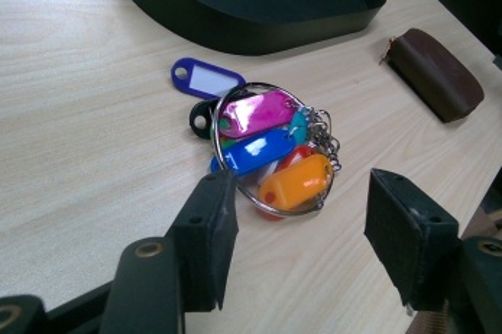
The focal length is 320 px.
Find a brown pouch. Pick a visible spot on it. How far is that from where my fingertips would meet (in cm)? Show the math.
Where the fingertips would meet: pixel (298, 194), depth ≈ 11.4 cm
Brown pouch: pixel (430, 68), depth ≈ 30.2 cm
Forward = object depth - fingertip depth = 30.2 - 11.4 = 18.8 cm
Right of the fingertips ≈ 14.4 cm
Down from the fingertips ≈ -10.9 cm
Straight-line distance = sqrt(forward^2 + right^2 + down^2) = sqrt(18.8^2 + 14.4^2 + (-10.9)^2) = 26.1 cm
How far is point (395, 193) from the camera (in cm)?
8.5
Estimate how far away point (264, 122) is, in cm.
17.4
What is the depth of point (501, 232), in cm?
35.7
